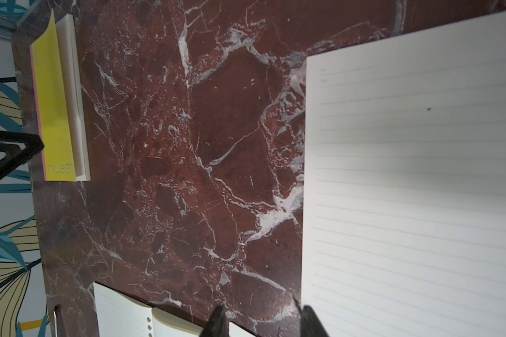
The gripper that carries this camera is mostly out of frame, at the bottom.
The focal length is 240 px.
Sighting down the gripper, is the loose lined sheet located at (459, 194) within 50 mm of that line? no
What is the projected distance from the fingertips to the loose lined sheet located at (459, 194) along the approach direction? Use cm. 4.8
